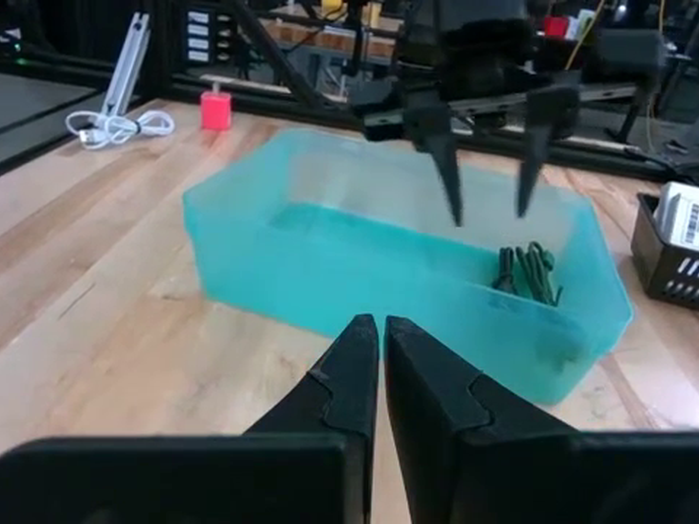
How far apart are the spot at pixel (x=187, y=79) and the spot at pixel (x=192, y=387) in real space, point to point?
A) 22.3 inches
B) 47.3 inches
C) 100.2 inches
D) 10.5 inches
A
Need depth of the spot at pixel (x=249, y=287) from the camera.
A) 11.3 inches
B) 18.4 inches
A
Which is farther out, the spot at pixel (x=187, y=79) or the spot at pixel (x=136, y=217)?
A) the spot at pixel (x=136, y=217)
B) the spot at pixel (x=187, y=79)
B
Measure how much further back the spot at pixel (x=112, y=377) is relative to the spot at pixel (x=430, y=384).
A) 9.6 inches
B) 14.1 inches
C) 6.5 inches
C
